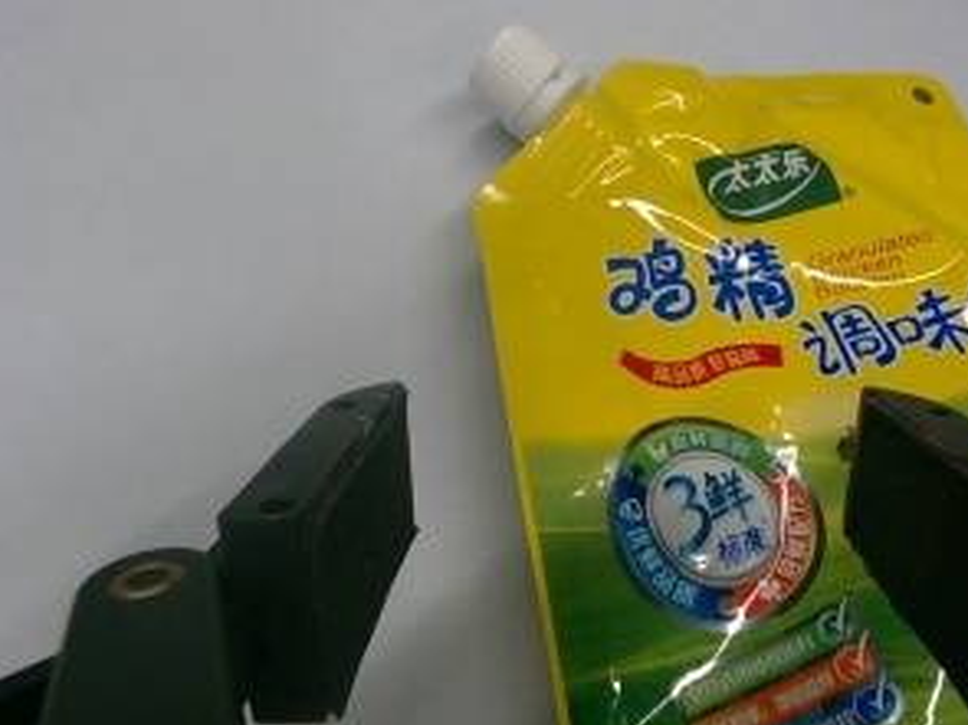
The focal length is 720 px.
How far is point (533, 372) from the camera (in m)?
0.141
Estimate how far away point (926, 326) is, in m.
0.162
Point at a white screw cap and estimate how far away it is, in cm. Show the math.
Position in the image: (520, 77)
Edge pixels: (488, 46), (555, 114)
Apparent span = sqrt((555 - 488)**2 + (114 - 46)**2) = 95 px
Actual span ~ 2.2 cm
Distance = focal length * actual span / apparent span = 720 * 2.2 / 95 = 16.7 cm
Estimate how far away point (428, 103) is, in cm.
18.3
